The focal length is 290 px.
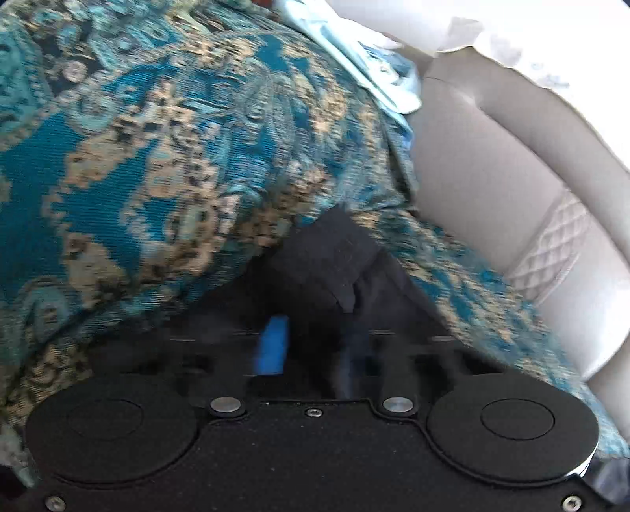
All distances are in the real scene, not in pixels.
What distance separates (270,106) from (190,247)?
123mm

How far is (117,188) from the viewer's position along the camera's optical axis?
116 mm

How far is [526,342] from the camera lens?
1.008 ft

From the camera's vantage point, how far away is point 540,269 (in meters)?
0.396

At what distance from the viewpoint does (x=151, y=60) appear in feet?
0.410

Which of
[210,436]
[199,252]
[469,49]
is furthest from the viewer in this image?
[469,49]

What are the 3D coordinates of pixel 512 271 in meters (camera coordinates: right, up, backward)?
(0.343, -0.043, -0.421)

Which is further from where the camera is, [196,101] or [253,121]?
[253,121]

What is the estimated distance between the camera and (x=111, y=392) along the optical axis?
0.176 feet

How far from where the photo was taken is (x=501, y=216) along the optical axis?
1.378 feet

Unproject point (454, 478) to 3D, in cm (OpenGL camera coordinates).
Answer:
(2.5, -4.1, -3.5)

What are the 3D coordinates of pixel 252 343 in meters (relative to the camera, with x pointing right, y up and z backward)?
(-0.019, -0.031, -0.089)

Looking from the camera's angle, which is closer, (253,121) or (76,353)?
(76,353)

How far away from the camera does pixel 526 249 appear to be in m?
0.405

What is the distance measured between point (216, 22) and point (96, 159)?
0.552 feet

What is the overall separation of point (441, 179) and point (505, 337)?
11.16 inches

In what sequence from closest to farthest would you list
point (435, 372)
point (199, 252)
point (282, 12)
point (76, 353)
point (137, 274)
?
point (435, 372) → point (76, 353) → point (137, 274) → point (199, 252) → point (282, 12)

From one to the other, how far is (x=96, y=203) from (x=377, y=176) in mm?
349

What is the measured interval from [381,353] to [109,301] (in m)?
0.127

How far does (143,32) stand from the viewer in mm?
120

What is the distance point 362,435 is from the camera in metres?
0.050

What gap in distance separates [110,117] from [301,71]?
0.674 feet

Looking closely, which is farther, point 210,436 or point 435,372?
point 435,372
